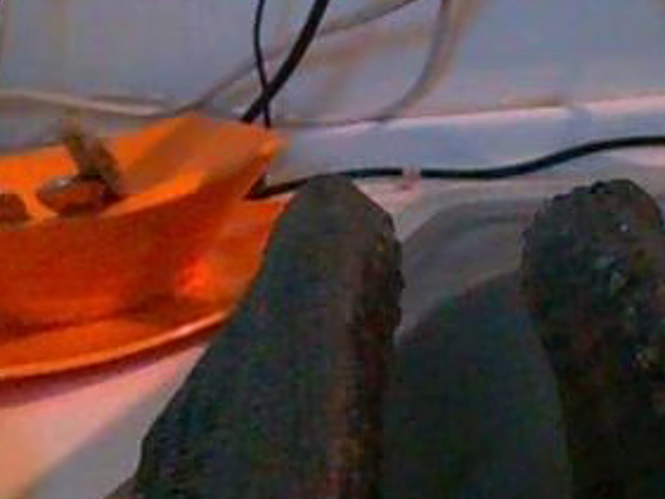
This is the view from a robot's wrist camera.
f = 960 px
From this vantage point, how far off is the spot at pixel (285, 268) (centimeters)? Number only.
8.5
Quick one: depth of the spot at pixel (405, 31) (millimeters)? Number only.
535
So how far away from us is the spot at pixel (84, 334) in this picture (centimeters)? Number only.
40.1
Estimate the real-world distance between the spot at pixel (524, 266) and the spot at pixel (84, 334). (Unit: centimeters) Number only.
32.6
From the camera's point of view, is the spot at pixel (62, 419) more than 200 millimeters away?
Yes
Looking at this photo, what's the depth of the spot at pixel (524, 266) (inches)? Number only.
3.9
